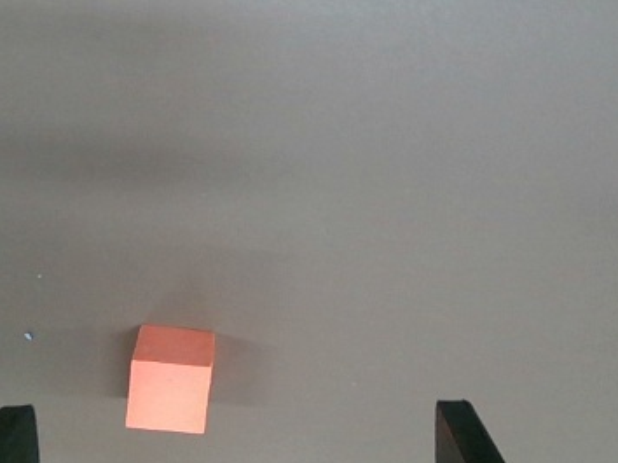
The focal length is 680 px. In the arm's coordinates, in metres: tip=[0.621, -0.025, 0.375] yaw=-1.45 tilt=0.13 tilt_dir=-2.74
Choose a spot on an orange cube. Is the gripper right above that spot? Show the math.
Orange cube: pixel (170, 381)
Where the gripper would land: (245, 129)
Offset right in the picture ≈ -0.062 m
Offset up in the picture ≈ -0.186 m
Picture right, in the arm's axes = (cos(yaw), sin(yaw)) = (cos(-1.45), sin(-1.45)) = (0.121, -0.993)
Picture up, in the arm's axes = (-sin(yaw), cos(yaw)) = (0.993, 0.121)
Move = offset right · picture right + offset up · picture up = -0.062 · (0.121, -0.993) + (-0.186) · (0.993, 0.121) = (-0.192, 0.039) m
Goal = tip + move = (0.621, -0.025) + (-0.192, 0.039) = (0.429, 0.014) m
Length of the move = √((-0.192)² + 0.039²) = 0.196 m
Lined up (within 0.02 m)? 0.196 ≥ 0.02, so no
